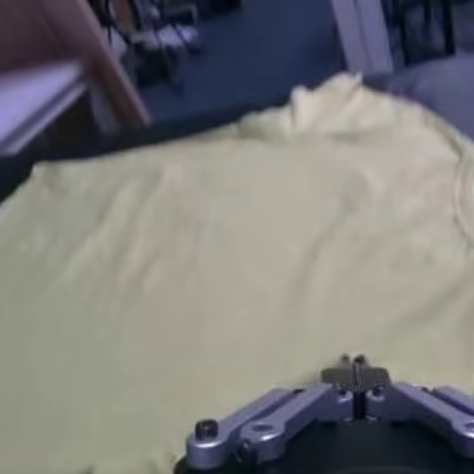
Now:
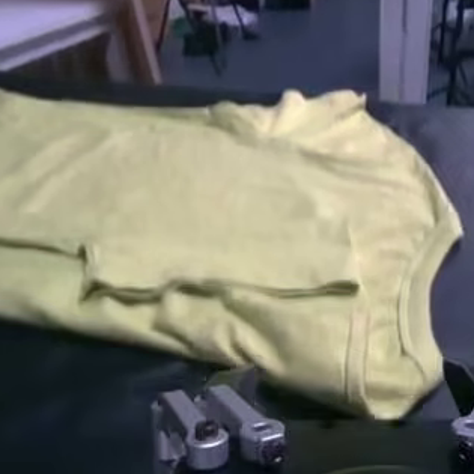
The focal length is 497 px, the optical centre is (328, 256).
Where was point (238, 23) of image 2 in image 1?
[180, 41]
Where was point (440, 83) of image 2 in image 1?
[393, 40]
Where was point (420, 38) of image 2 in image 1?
[372, 4]
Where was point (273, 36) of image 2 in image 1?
[218, 44]
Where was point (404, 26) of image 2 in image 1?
[355, 0]
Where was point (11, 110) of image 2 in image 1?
[68, 176]
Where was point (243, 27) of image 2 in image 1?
[186, 44]
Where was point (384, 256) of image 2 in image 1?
[431, 194]
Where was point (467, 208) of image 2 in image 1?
out of view
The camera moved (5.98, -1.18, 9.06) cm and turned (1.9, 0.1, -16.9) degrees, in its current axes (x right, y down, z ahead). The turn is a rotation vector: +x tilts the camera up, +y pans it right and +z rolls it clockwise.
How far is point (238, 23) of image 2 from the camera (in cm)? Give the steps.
Same point in image 1: (180, 41)
Lens distortion: small
With the camera's turn undone = (180, 41) rotated by (-1.9, -0.1, 16.9) degrees = (247, 27)
Parallax in x = 247 - 238 = 9 px, too small to triangulate
Depth by eye ~ 396.5 cm
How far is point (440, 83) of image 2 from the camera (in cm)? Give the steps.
Same point in image 1: (393, 40)
Lens distortion: small
With the camera's turn undone = (393, 40) rotated by (-1.9, -0.1, 16.9) degrees = (448, 87)
Parallax in x = 448 - 440 = 8 px, too small to triangulate
Depth by eye ~ 299.9 cm
